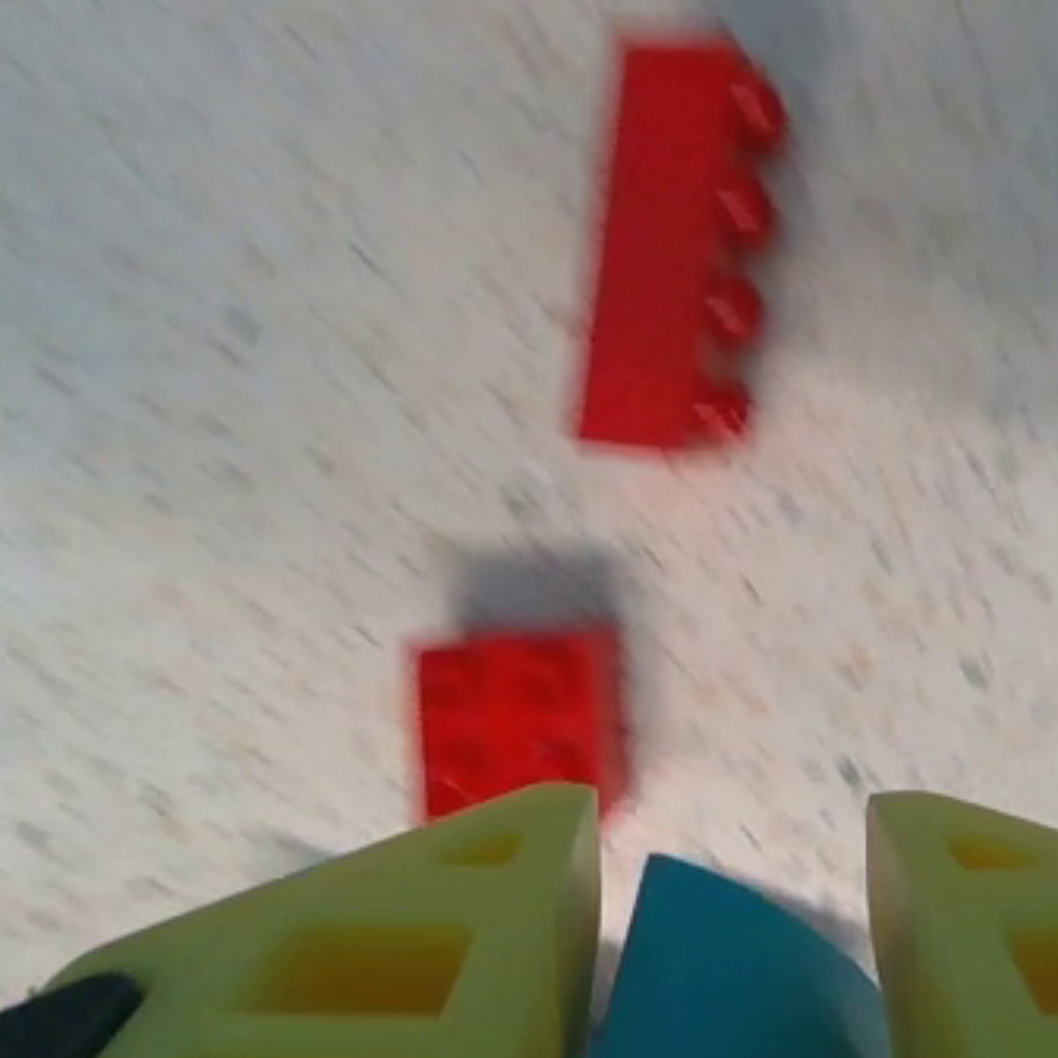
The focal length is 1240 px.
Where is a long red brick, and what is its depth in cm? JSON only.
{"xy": [675, 244], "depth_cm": 18.3}
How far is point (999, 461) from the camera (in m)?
0.20
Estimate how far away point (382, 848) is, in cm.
7.9
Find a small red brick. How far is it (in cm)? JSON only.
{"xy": [517, 716], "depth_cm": 19.5}
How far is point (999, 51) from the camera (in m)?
0.21
